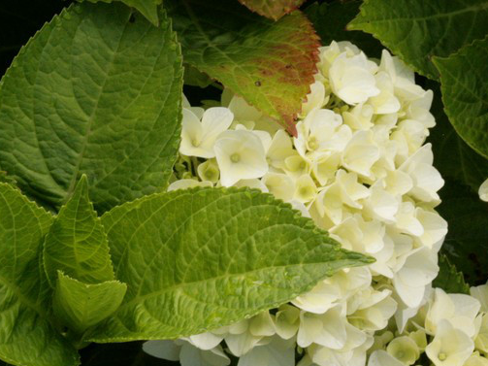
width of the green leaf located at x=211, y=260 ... 5.3 centimetres
